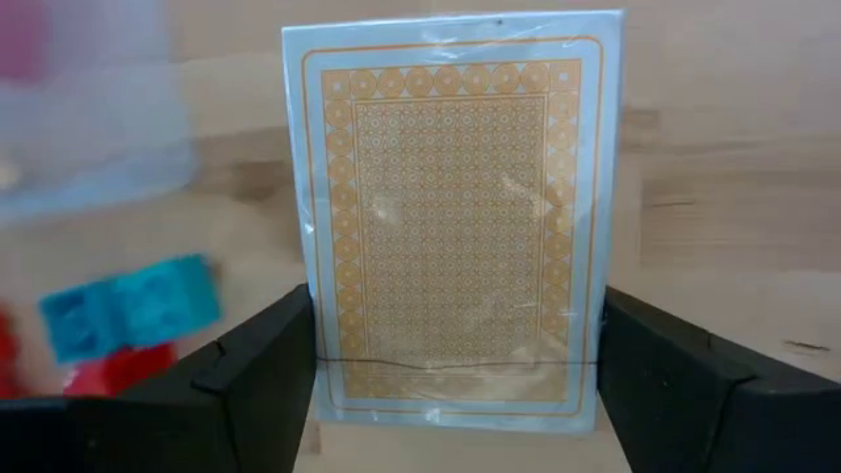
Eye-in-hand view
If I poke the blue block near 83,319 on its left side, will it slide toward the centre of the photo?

yes

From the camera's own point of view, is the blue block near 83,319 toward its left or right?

left

